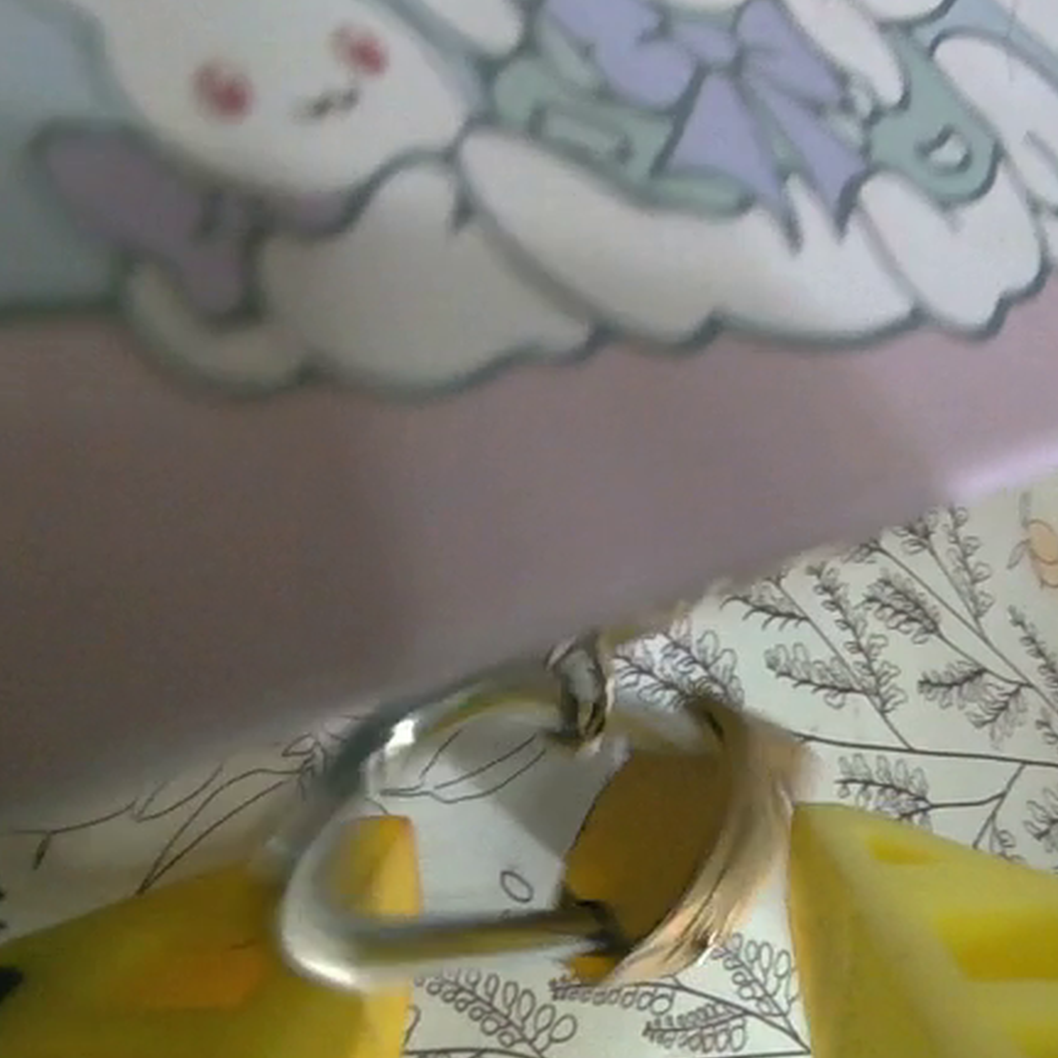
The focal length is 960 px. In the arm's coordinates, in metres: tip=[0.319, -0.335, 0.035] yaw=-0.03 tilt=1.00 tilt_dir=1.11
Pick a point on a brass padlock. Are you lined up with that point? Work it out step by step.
Brass padlock: pixel (694, 863)
Going straight down, the gripper lands at: (515, 868)
Offset right in the image: about 0.012 m
Offset up in the image: about -0.001 m
Image right, in the arm's axes = (cos(yaw), sin(yaw)) = (cos(-0.03), sin(-0.03)) = (1.000, -0.030)
Image up, in the arm's axes = (-sin(yaw), cos(yaw)) = (0.030, 1.000)
Move = offset right * image right + offset up * image up = 0.012 * (1.000, -0.030) + (-0.001) * (0.030, 1.000) = (0.012, -0.001) m
Goal = tip + move = (0.319, -0.335) + (0.012, -0.001) = (0.331, -0.336) m
Length of the move = sqrt(0.012^2 + (-0.001)^2) = 0.012 m
Lined up (within 0.02 m)? 0.012 < 0.02, so yes
